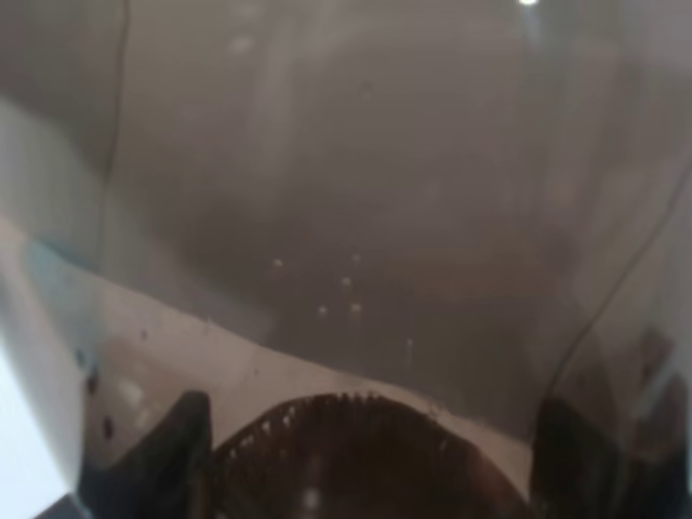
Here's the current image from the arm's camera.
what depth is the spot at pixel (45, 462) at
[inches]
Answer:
11.0
